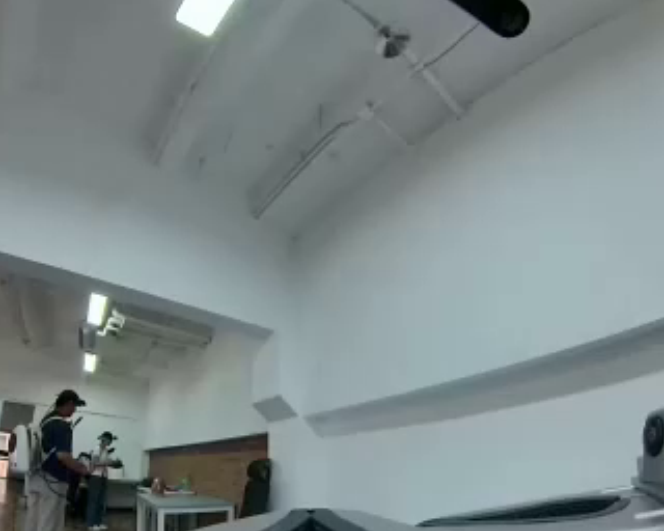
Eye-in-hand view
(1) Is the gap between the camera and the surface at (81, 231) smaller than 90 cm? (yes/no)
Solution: No.
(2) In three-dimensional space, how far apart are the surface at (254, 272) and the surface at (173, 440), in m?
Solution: My estimate is 3.549 m.
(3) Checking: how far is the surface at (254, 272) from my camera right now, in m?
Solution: Depth: 2.533 m.
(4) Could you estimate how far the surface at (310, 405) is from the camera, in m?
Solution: Approximately 2.005 m.
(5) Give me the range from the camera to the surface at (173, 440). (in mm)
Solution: Around 4017 mm.
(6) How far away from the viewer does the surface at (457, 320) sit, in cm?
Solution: Around 147.7 cm.
